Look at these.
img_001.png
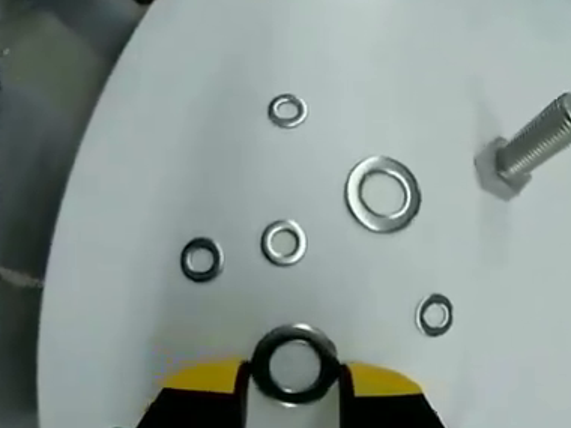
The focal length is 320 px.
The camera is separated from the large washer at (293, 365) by 4.8 in.
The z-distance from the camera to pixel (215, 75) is 6.4 in.
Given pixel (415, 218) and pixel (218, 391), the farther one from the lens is pixel (415, 218).
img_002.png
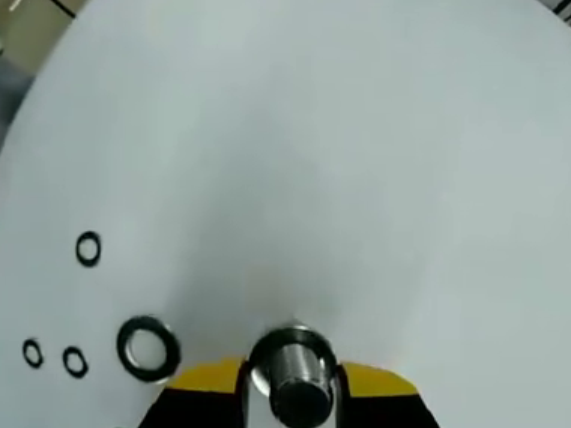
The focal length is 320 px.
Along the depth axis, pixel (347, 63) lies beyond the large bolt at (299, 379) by 3.7 in.
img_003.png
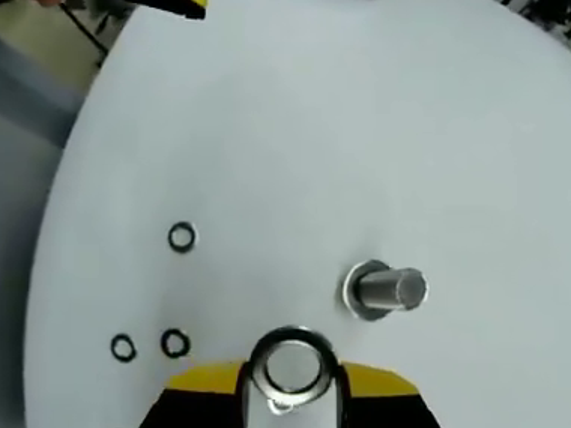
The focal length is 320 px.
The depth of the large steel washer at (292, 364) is 7.0 in.
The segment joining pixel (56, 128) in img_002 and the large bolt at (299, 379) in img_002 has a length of 7.8 in.
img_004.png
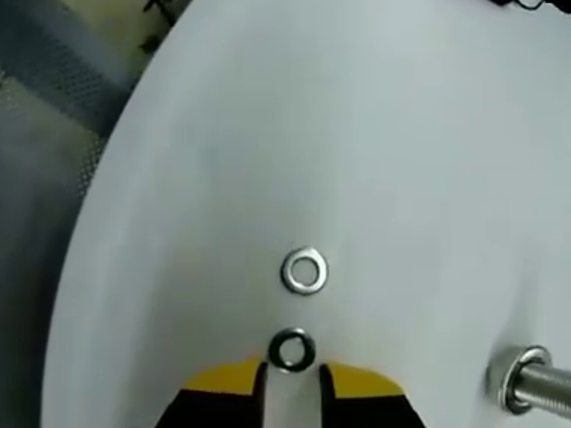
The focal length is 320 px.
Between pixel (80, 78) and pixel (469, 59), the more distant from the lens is pixel (469, 59).
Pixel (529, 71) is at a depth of 6.4 in.
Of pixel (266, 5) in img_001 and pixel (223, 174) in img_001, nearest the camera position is pixel (223, 174) in img_001.
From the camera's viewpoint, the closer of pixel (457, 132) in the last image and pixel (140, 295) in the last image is pixel (140, 295) in the last image.
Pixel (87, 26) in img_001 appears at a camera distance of 6.3 in.
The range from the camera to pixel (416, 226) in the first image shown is 5.4 in.
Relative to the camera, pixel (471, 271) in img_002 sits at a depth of 6.1 in.
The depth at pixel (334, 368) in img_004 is 4.0 in.
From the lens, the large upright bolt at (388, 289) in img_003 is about 5.3 in away.
